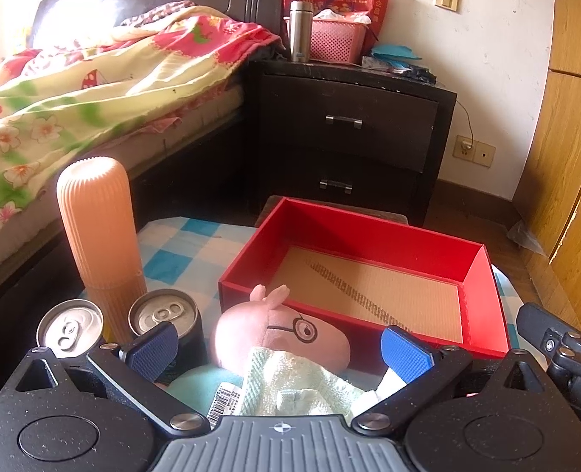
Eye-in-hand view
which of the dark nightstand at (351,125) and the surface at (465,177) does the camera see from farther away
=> The surface at (465,177), it's more distant.
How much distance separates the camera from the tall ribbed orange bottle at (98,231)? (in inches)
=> Close to 7.8 in.
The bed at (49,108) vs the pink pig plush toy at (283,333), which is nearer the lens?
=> I'd say the pink pig plush toy.
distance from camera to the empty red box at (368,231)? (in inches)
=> It's about 16.0 in away.
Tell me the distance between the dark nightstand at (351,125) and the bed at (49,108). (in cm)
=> Just about 65.9 cm.
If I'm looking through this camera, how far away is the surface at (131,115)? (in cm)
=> I'd estimate 41.9 cm.
